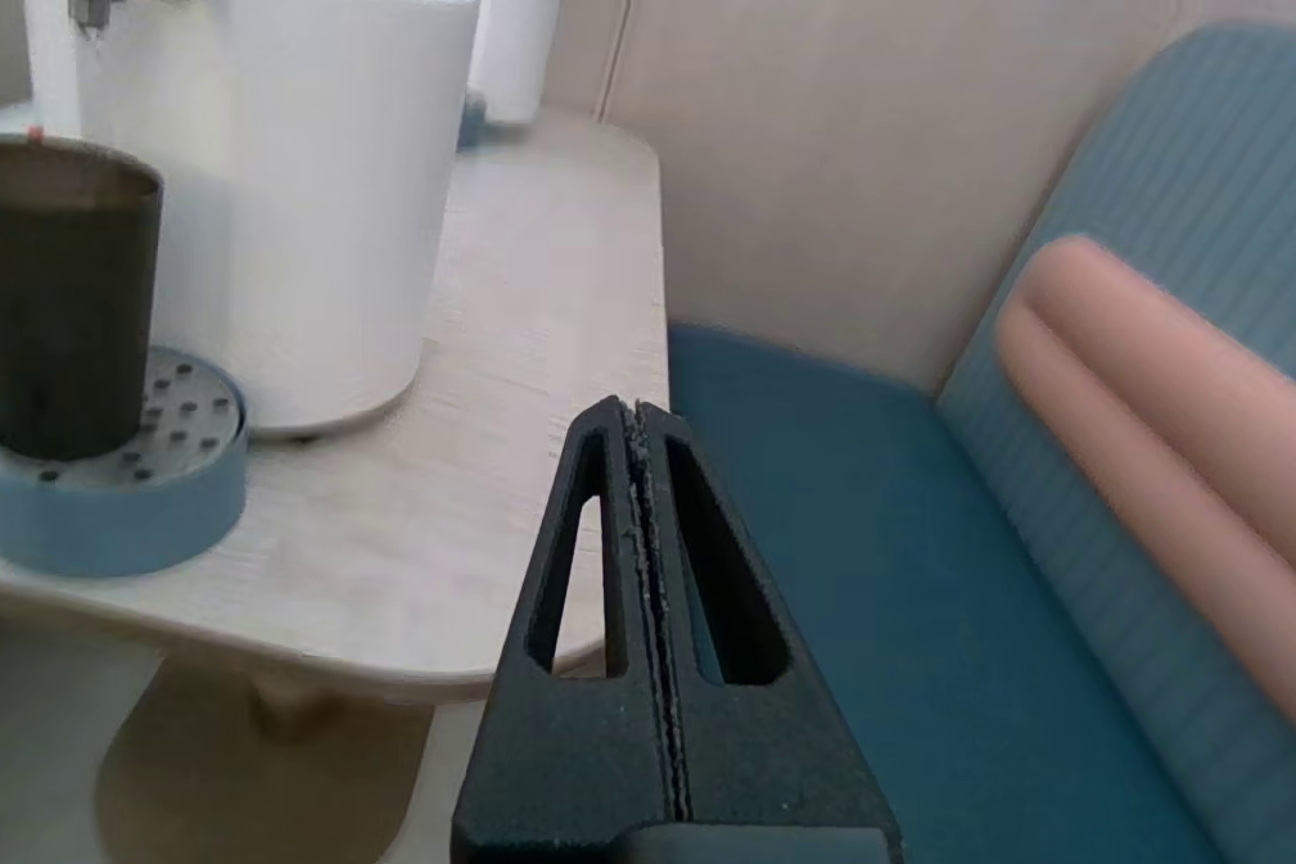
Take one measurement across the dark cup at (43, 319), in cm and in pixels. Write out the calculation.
Actual size ≈ 12.5 cm
Endpoints: (43, 141), (43, 458)
Size in pixels = 458 − 141 = 317 px
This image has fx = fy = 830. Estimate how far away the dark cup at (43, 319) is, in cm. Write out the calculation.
Distance = focal length × actual size / size in pixels = 830 × 12.5 / 317 = 32.7 cm
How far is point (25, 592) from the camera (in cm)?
34.5
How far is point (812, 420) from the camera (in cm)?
130.2
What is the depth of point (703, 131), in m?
1.337
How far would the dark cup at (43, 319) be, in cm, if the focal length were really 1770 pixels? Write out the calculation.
Distance = focal length × actual size / size in pixels = 1770 × 12.5 / 317 = 69.8 cm
